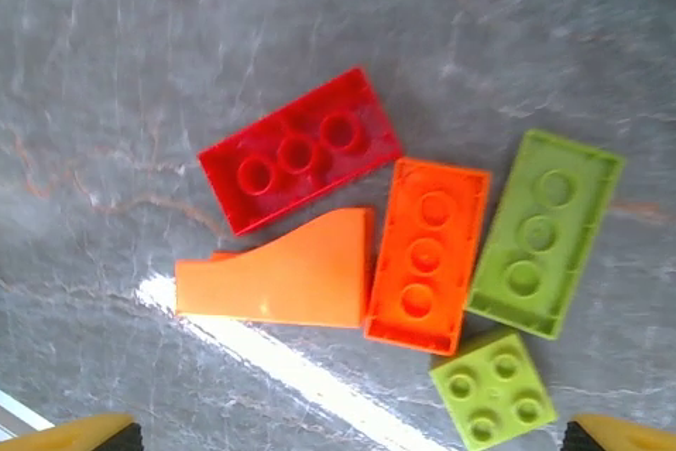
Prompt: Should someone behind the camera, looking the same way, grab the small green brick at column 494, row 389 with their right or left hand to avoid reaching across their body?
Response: Right

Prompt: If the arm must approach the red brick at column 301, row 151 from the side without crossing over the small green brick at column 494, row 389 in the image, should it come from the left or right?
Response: Left

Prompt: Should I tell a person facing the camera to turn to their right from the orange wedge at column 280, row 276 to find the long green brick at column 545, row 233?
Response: No

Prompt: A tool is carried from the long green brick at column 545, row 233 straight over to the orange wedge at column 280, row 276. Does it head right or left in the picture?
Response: Left

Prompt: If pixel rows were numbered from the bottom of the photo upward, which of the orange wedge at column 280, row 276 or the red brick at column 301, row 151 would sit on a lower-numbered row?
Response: The orange wedge

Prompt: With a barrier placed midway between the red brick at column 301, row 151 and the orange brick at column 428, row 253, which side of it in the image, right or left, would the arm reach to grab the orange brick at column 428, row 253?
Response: Right

